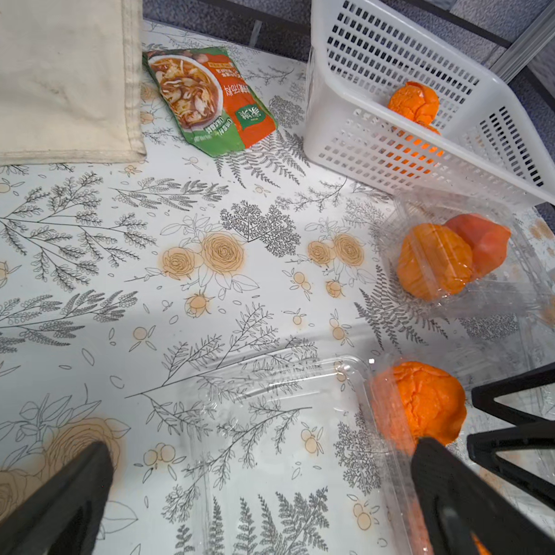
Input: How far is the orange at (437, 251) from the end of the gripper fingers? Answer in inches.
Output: That's about 11.1 in.
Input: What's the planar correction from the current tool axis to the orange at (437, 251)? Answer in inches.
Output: The in-plane displacement from the gripper axis to the orange at (437, 251) amounts to 6.9 in to the right and 1.2 in down.
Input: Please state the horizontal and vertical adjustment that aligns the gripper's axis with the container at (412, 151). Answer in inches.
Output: The alignment correction needed for the container at (412, 151) in the gripper's frame is 6.7 in to the right and 1.9 in up.
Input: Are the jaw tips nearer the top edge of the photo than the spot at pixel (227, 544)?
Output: Yes.
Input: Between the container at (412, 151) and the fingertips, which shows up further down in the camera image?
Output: The fingertips are further down in the camera image.
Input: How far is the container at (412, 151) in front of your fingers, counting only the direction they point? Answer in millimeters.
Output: Estimated 300 mm.
